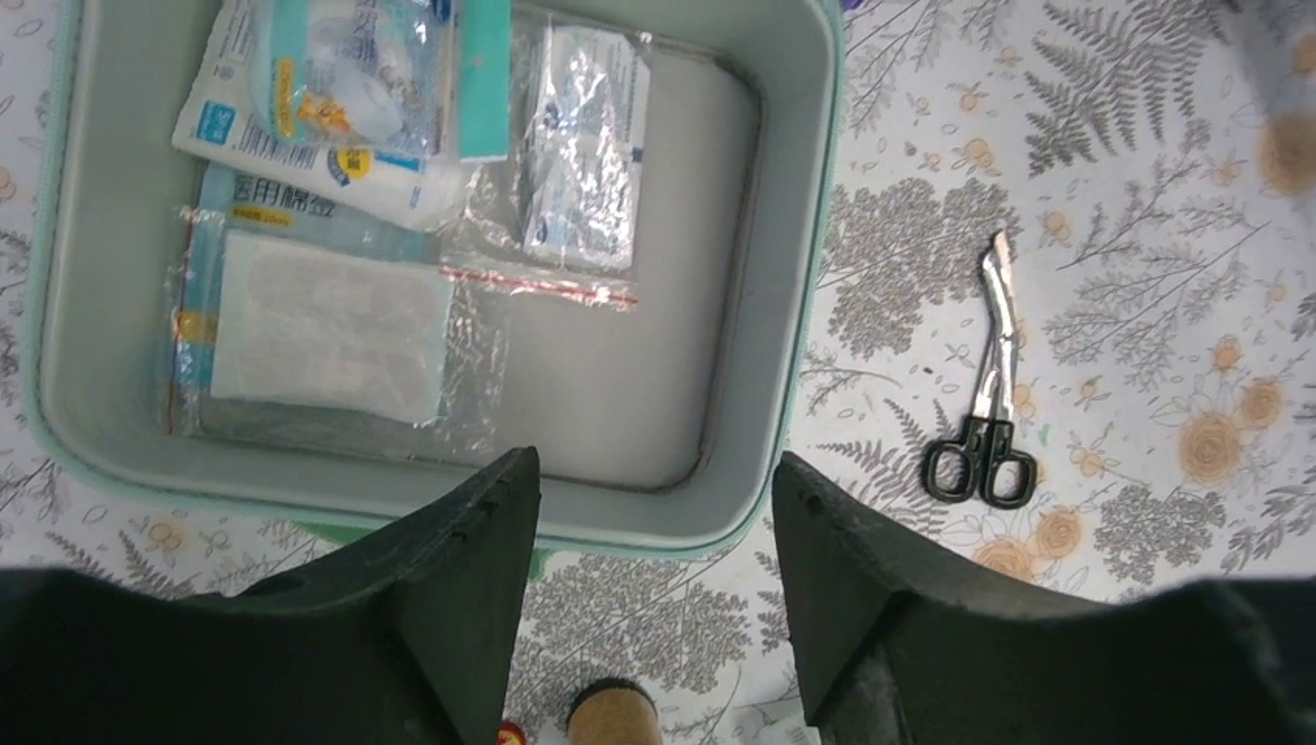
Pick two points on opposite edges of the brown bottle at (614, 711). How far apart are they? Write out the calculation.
Actual size ≈ 4.0 cm
Edge pixels: (571, 711), (655, 711)
Size in pixels = 655 − 571 = 84 px
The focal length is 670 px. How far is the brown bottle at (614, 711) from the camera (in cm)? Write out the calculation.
Distance = focal length × actual size / size in pixels = 670 × 4.0 / 84 = 31.9 cm
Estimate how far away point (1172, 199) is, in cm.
36.6
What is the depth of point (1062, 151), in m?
0.353
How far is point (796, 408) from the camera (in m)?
0.339
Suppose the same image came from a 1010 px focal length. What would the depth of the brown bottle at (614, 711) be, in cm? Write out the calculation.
Distance = focal length × actual size / size in pixels = 1010 × 4.0 / 84 = 48.1 cm
